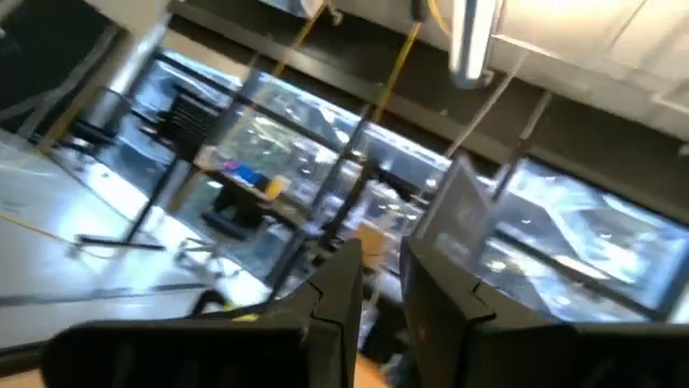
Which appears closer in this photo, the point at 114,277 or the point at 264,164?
the point at 114,277

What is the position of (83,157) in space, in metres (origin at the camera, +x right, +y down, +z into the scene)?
(-2.491, -0.379, 3.255)

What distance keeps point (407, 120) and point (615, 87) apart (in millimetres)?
1450

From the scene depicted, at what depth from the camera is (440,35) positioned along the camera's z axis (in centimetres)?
267.5

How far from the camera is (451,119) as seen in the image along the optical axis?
284.7 cm

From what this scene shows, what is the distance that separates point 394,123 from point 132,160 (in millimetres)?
2534

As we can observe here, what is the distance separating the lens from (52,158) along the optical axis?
115.34 inches

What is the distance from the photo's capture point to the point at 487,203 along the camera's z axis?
1.280 metres

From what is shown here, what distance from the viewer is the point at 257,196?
2043 mm

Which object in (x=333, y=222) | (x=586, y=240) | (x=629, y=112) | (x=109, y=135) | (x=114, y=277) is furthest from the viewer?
(x=109, y=135)

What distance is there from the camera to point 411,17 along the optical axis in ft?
8.322

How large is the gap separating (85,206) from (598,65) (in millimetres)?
3683

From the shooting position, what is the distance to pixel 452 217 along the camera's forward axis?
3.686 feet

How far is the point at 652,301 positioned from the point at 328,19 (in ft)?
11.643

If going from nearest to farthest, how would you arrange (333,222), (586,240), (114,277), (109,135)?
(333,222), (114,277), (586,240), (109,135)

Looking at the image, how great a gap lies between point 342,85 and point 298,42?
0.582 metres

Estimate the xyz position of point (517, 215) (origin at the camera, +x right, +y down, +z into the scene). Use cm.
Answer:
(142.2, 14.2, 290.7)

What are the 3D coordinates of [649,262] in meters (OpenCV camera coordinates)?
(2.404, 0.511, 2.742)

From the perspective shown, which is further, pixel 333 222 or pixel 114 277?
pixel 114 277

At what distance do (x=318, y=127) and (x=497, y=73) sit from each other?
1568mm

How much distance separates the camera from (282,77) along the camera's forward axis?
10.578 feet

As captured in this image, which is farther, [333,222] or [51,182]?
[51,182]

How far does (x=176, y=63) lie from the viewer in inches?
132.74
